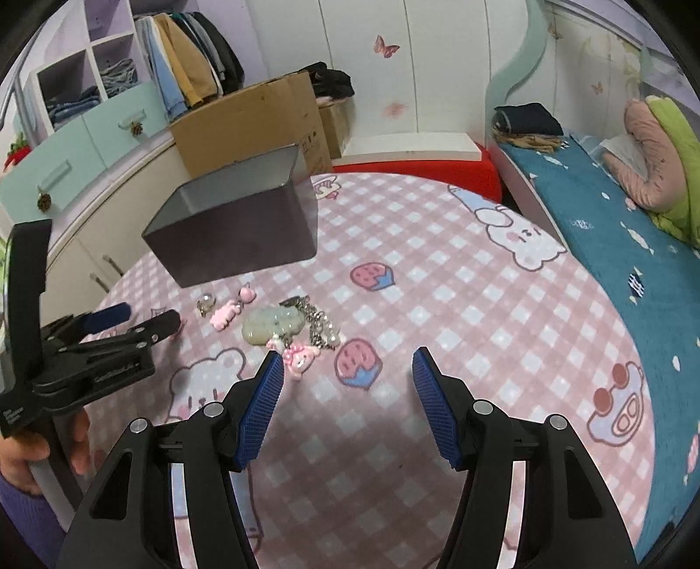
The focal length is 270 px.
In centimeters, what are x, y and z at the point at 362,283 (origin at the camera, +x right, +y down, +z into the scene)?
(1.2, -0.6, 19.0)

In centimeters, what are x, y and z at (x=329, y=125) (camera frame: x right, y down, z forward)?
(-6.9, -71.9, 101.5)

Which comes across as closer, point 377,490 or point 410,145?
point 377,490

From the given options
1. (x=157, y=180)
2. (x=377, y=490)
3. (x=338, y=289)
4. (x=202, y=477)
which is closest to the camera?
(x=202, y=477)

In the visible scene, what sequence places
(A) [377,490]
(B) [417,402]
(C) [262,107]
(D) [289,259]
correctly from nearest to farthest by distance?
(A) [377,490], (B) [417,402], (D) [289,259], (C) [262,107]

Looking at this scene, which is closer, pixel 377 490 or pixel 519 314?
pixel 377 490

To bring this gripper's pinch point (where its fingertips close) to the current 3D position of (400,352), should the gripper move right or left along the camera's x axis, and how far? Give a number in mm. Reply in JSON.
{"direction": "right", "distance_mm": 30}

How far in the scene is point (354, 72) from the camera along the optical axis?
3.425ft

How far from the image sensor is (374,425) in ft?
0.415

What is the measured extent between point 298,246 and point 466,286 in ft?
0.421

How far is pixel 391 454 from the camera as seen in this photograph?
0.114m

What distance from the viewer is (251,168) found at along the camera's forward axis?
0.790ft

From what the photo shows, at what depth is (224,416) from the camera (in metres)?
0.070

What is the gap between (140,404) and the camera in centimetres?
15.3

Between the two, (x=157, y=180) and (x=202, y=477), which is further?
(x=157, y=180)

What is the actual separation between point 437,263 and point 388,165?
1.064 m

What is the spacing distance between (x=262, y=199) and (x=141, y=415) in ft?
0.617

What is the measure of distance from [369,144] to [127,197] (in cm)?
109.3

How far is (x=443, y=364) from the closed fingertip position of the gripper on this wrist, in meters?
0.055

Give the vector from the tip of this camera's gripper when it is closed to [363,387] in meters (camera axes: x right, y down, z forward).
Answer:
(0.009, 0.016, 0.012)

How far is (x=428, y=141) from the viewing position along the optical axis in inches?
44.70

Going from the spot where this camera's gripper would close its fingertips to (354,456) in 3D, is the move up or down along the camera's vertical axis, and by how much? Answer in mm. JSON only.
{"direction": "down", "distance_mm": 46}

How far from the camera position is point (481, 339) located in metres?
0.144

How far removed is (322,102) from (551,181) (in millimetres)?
983

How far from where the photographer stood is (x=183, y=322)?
0.656ft

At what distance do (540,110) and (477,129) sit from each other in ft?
1.323

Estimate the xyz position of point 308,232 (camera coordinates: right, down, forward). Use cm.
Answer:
(-2.9, -4.6, 20.5)
